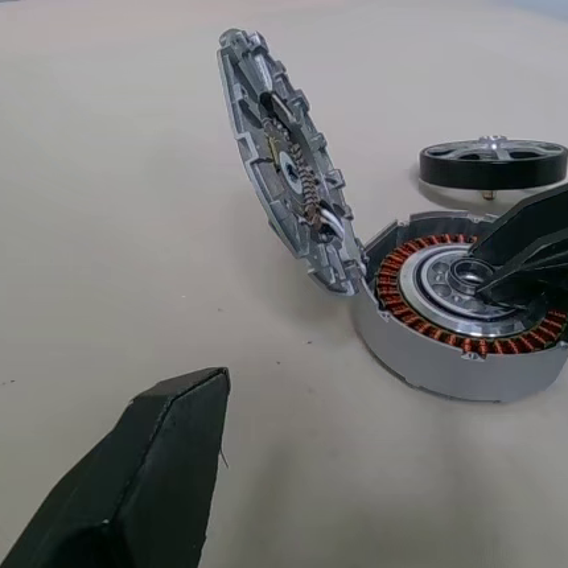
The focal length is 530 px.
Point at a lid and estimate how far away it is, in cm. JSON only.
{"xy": [293, 175], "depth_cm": 15.2}
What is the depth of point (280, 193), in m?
0.140
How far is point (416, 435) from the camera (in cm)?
16.1
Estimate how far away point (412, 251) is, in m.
0.206
